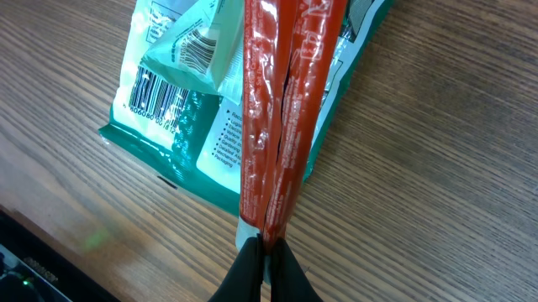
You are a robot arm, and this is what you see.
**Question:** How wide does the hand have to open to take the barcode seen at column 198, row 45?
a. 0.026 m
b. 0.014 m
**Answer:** b.

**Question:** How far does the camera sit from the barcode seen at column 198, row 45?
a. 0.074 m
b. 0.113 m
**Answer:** b.

